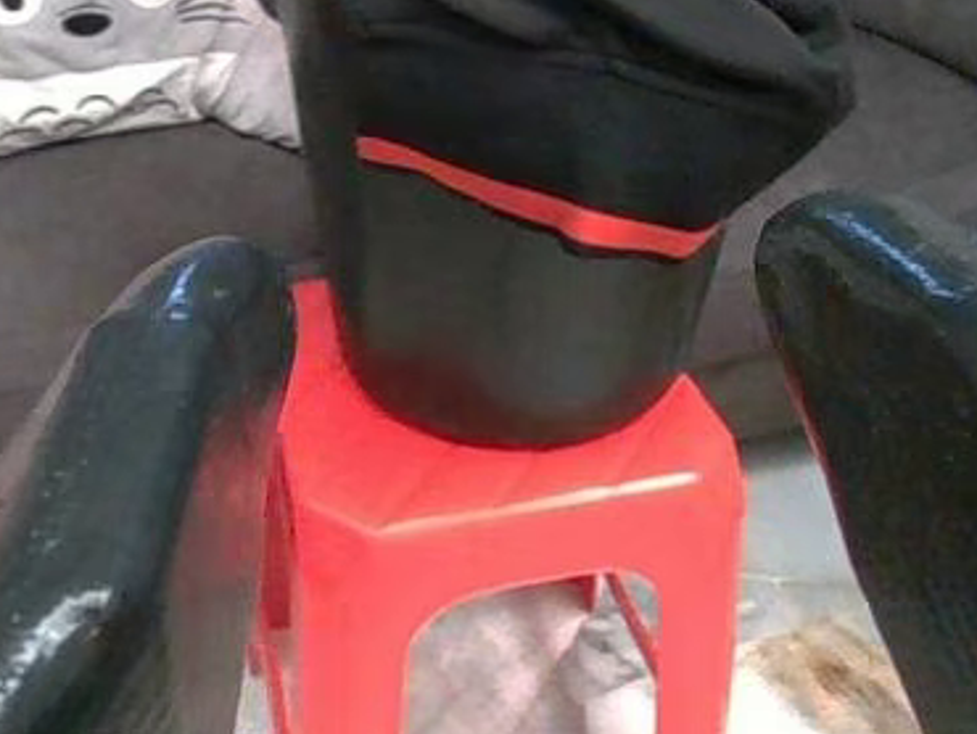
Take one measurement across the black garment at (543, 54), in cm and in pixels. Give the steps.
Real size ≈ 20.6 cm
Edges: (356, 37), (848, 83)
Size in the image = √((848 - 356)² + (83 - 37)²) = 494 px
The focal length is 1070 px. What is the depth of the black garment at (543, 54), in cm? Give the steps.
Depth = focal length · real size / size in the image = 1070 · 20.6 / 494 = 44.6 cm
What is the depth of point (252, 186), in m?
0.929
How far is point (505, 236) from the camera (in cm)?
50.3
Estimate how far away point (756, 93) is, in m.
0.428
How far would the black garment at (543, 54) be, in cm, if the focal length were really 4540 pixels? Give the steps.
Depth = focal length · real size / size in the image = 4540 · 20.6 / 494 = 189.3 cm
